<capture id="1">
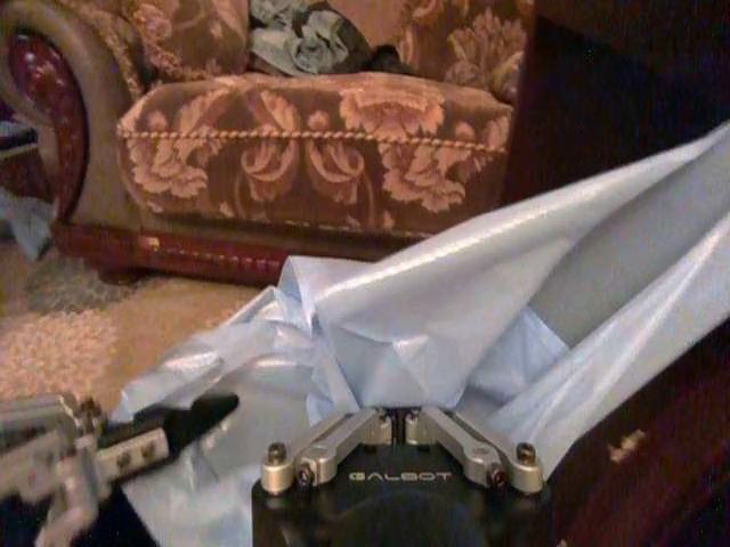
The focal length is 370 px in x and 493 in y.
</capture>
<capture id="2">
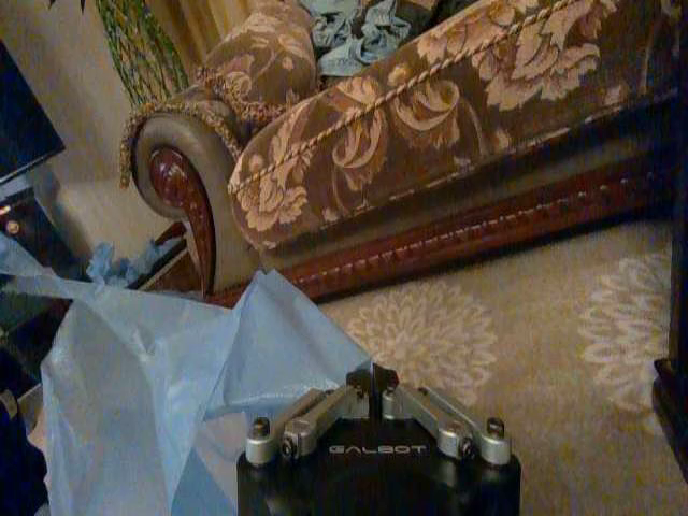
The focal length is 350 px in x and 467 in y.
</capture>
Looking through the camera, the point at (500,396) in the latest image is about 704 mm away.
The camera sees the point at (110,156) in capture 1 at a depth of 953 mm.
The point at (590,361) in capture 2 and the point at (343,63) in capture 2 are 983 mm apart.
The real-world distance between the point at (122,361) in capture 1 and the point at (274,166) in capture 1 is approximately 561 mm.
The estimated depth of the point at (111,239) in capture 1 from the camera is 1063 mm.
